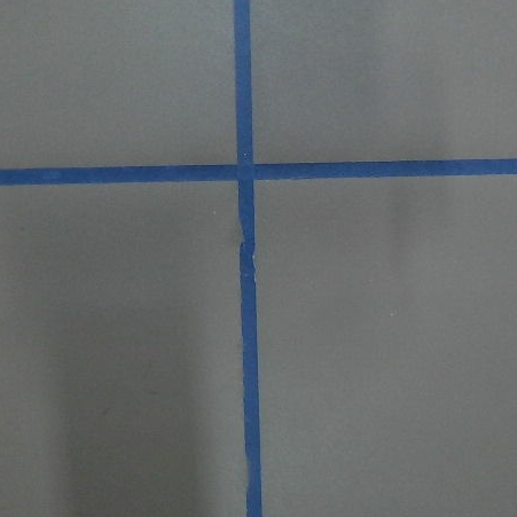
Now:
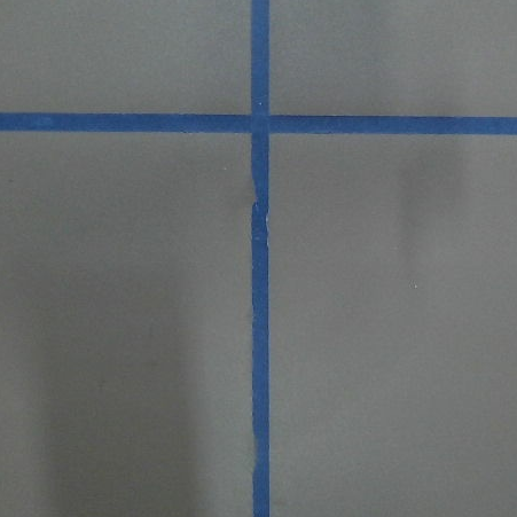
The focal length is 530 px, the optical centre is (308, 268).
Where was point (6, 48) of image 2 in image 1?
[18, 112]
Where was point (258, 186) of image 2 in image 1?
[245, 227]
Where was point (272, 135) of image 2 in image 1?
[256, 182]
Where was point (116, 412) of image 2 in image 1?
[119, 438]
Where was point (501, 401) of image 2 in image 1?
[476, 420]
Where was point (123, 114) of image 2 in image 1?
[122, 167]
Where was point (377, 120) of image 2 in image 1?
[351, 166]
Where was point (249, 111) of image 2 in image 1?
[235, 161]
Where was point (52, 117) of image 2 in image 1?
[59, 172]
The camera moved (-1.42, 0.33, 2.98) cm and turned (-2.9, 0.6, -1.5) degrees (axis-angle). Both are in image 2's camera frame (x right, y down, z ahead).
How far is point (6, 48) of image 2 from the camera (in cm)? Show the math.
Match in image 1: (18, 112)
Lens distortion: small
Corrected for the turn = (18, 112) rotated by (2.9, -0.6, 1.5) degrees = (10, 74)
Disparity in y = 74 - 48 = 26 px
Pixels from centre = 74 - 268 = -194 px
Depth = (focal length * move down - pixels from centre * move ahead) / disparity = (530 * 0.33 - (-194) * 2.98) / 26 = (174.9 - (-578.12)) / 26 = 753.02 / 26 = 29.0 cm
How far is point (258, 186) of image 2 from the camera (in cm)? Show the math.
Match in image 1: (245, 227)
Lens distortion: small
Corrected for the turn = (245, 227) rotated by (2.9, -0.6, 1.5) degrees = (240, 198)
Disparity in x = 240 - 258 = -18 px
Pixels from centre = 240 - 308 = -68 px
Depth = (focal length * move right - pixels from centre * move ahead) / disparity = (530 * (-1.42) - (-68) * 2.98) / (-18) = (-752.6 - (-202.64)) / (-18) = -549.96 / (-18) = 30.6 cm
